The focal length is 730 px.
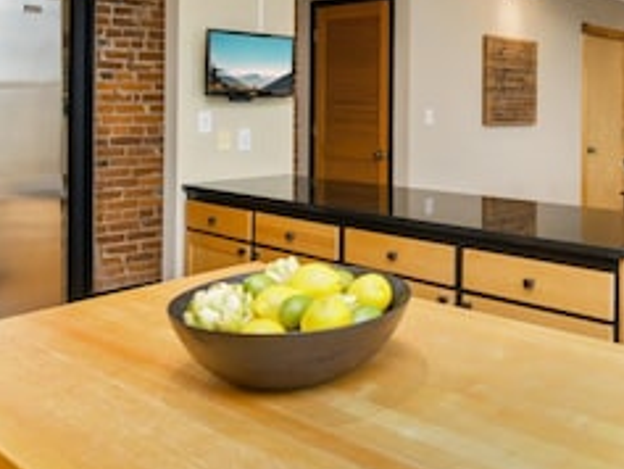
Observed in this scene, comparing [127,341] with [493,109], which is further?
[493,109]

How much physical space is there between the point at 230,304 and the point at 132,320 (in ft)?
1.44

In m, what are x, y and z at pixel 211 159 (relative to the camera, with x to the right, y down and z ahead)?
(-0.47, -0.40, 3.86)

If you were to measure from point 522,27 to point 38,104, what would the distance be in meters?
4.08

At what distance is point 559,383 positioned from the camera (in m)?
1.19

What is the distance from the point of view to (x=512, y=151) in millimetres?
5646

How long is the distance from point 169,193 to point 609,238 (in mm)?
2286

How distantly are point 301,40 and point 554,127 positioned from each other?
2.26 m

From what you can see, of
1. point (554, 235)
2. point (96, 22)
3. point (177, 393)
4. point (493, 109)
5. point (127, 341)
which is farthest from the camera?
point (493, 109)

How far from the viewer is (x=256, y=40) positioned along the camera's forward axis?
12.5 feet

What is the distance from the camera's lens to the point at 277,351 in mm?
1157

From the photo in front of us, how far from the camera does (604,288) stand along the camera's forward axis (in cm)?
206

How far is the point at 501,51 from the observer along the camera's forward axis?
5397 mm

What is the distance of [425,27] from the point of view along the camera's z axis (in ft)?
15.9

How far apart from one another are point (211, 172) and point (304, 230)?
3.07 feet

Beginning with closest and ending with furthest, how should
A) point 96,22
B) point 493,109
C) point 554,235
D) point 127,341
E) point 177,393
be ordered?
point 177,393 < point 127,341 < point 554,235 < point 96,22 < point 493,109

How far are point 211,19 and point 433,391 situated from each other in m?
2.90

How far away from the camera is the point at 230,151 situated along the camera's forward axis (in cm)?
393

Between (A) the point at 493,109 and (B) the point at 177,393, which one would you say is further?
(A) the point at 493,109

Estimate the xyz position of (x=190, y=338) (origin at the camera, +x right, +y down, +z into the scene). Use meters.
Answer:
(-0.17, 0.15, 1.24)

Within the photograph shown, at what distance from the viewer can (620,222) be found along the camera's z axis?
2.40m

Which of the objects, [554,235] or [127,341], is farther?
[554,235]

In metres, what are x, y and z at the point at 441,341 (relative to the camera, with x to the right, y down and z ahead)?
(0.25, 0.20, 1.43)
